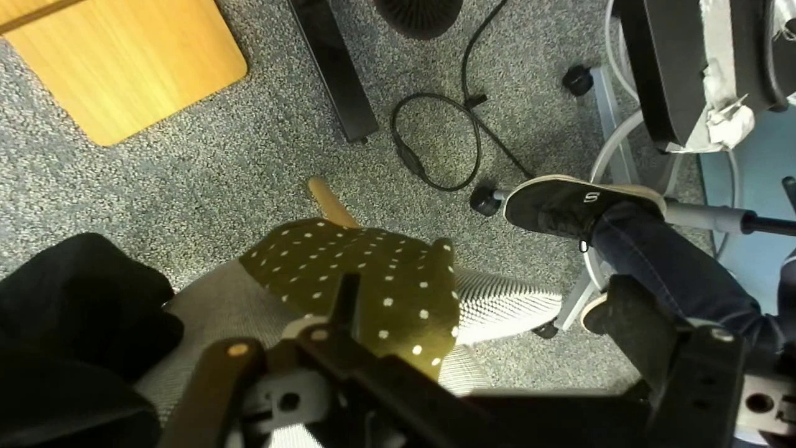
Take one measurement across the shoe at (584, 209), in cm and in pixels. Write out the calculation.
Actual span: about 11.9 cm
Endpoints: (580, 241), (588, 182)
Span in the image = sqrt((588 - 580)^2 + (241 - 182)^2) = 60 px
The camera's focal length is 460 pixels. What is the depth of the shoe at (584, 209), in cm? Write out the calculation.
Depth = focal length * actual span / span in the image = 460 * 11.9 / 60 = 91.2 cm
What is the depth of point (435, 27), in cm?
101.1
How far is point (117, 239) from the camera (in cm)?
86.6
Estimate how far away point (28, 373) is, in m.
0.130
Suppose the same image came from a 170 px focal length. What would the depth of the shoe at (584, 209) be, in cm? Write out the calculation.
Depth = focal length * actual span / span in the image = 170 * 11.9 / 60 = 33.7 cm
